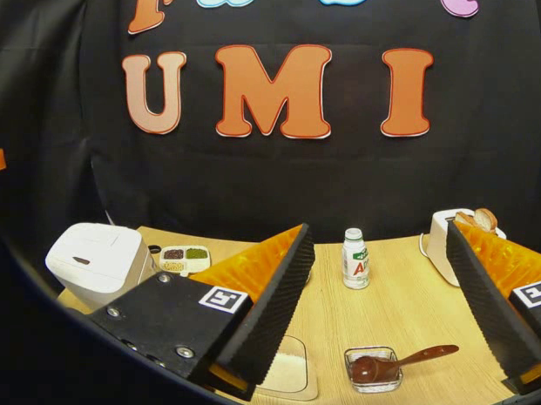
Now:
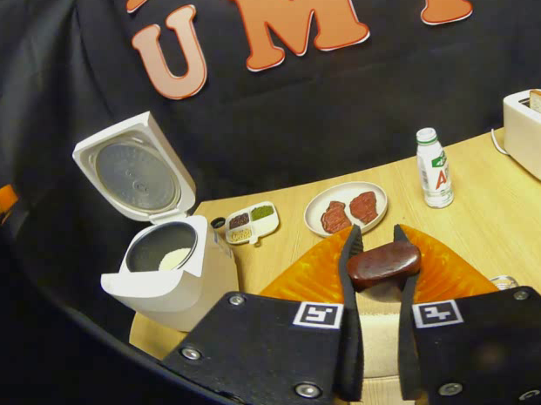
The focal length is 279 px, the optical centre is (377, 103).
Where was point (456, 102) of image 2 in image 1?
[391, 207]
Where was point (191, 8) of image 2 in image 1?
[182, 56]
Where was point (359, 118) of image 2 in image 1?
[302, 200]
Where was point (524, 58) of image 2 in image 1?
[464, 179]
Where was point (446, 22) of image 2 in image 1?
[402, 136]
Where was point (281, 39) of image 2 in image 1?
[252, 115]
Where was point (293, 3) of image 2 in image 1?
[271, 86]
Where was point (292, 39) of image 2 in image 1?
[261, 118]
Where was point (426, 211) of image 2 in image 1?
[342, 289]
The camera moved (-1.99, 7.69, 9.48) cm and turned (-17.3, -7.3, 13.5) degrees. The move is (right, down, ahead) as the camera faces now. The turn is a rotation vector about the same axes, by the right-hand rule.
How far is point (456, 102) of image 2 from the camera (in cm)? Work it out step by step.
In image 1: (391, 207)
Lens distortion: too large to triangulate
Depth by eye ≈ 89.3 cm
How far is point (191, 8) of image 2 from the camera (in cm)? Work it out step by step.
In image 1: (182, 56)
Lens distortion: too large to triangulate
Depth by eye ≈ 70.1 cm
